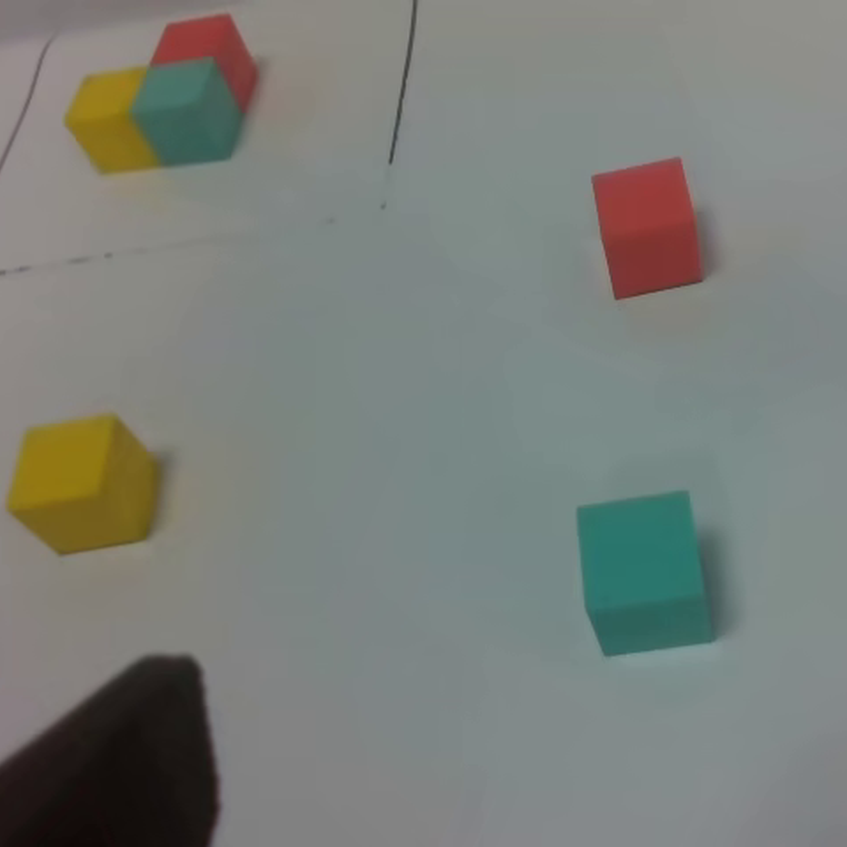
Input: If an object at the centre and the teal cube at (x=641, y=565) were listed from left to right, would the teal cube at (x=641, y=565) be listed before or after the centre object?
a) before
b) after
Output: b)
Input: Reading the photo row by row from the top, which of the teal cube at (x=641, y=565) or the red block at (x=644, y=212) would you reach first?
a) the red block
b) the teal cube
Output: a)
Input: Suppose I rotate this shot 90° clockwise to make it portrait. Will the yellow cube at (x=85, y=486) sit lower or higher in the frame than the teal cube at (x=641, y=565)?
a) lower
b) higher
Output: b)
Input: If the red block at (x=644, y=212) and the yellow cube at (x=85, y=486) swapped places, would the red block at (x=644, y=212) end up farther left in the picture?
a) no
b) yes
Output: b)
